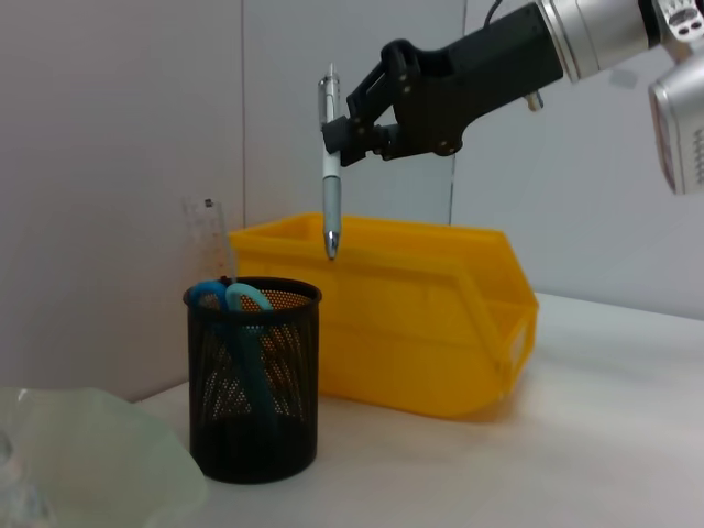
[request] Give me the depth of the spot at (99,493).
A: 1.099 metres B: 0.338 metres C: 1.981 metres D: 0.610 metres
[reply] B
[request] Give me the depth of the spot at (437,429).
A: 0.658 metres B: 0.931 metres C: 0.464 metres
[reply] C
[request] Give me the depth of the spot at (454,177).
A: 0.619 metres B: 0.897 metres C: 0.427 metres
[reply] B
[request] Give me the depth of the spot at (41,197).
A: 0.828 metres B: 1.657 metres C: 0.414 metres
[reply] C
